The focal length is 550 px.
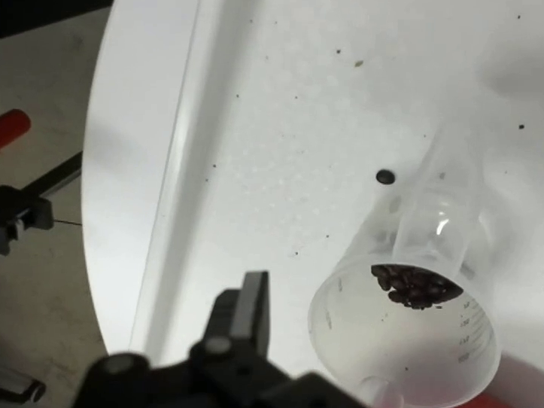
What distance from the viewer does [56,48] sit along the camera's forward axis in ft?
3.990

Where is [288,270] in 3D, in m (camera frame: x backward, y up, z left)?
(-0.348, -0.042, -0.011)

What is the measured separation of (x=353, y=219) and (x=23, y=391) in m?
2.081

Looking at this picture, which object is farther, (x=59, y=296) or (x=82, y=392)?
(x=59, y=296)

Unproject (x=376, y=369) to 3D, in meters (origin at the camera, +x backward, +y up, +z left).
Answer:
(-0.263, -0.081, -0.051)

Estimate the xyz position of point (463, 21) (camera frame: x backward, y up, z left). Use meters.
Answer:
(-0.248, 0.083, -0.087)

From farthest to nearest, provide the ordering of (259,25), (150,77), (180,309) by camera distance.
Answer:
(180,309)
(150,77)
(259,25)

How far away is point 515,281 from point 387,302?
0.073 metres

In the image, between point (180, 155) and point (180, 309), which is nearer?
point (180, 155)

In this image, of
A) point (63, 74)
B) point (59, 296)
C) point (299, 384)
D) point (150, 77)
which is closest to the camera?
point (299, 384)

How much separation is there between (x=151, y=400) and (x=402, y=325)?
214mm

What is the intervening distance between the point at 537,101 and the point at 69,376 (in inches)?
77.39

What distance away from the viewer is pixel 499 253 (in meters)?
0.295

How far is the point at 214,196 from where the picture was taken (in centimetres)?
33.9

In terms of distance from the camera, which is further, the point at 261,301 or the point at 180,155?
the point at 180,155

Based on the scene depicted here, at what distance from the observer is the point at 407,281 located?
0.964ft

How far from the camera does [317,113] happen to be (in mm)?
292

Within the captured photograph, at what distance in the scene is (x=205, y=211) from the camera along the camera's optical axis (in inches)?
13.63

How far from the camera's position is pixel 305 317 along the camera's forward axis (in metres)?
0.363

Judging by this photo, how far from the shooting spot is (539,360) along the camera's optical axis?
319 millimetres

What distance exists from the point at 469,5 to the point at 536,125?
6.5 centimetres

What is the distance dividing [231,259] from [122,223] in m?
0.080

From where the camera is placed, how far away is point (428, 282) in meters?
0.293
